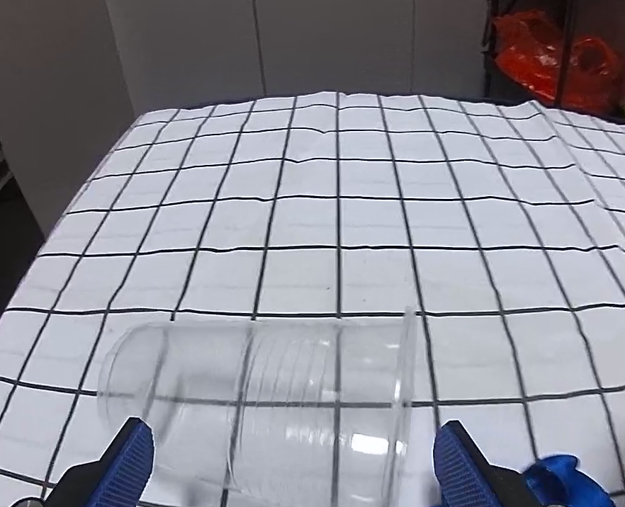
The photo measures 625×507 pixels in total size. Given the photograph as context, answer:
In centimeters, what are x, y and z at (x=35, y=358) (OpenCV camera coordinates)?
(-14.0, 4.9, 18.2)

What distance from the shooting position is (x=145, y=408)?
0.529ft

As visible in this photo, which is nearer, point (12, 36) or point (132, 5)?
point (12, 36)

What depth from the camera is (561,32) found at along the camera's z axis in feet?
2.018

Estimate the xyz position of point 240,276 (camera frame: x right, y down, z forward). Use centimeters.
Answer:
(-3.7, 1.1, 21.9)

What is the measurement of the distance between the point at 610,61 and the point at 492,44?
306 millimetres

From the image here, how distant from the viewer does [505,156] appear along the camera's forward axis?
0.990 ft

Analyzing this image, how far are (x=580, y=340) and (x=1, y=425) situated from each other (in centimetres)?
27.5

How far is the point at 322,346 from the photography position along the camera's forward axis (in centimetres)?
18.3

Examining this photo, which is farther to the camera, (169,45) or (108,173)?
(169,45)

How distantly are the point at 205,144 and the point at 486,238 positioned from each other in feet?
0.727

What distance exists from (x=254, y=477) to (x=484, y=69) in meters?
1.053

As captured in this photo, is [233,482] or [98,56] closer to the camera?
[233,482]

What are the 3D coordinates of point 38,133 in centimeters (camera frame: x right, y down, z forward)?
(-48.0, -23.1, 64.3)

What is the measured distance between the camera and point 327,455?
0.475 feet

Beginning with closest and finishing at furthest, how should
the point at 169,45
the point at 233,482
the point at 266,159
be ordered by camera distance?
1. the point at 233,482
2. the point at 266,159
3. the point at 169,45

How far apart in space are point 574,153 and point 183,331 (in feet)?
1.077

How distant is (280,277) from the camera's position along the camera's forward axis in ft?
0.710

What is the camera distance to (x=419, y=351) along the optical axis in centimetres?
17.8

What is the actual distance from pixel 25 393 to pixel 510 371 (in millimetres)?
222

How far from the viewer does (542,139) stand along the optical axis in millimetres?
324

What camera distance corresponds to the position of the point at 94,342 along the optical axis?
0.189 m

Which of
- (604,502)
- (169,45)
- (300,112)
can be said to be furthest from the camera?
(169,45)
